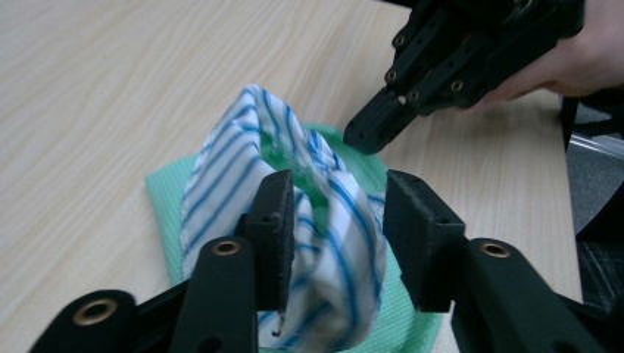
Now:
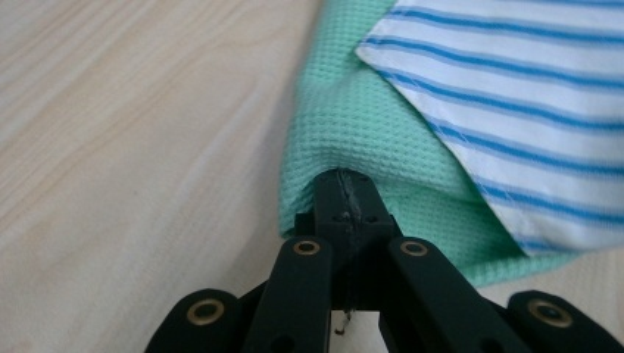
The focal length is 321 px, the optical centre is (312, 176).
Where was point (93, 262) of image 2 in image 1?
out of view
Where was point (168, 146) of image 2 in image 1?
hidden
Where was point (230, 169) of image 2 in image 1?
hidden
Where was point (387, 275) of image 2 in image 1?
on the gripper
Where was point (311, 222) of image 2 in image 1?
on the gripper
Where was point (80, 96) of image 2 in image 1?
[41, 295]
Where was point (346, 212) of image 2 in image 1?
on the gripper
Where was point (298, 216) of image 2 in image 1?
on the gripper
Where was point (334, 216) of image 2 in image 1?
on the gripper
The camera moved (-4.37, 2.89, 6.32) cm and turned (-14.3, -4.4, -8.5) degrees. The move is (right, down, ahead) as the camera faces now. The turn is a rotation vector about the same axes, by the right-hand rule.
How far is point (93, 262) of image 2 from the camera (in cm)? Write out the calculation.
In image 1: out of view, so can't triangulate
Depth by eye ≈ 10.4 cm
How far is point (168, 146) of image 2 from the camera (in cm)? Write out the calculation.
In image 1: hidden, so can't triangulate
Depth by eye ≈ 11.9 cm
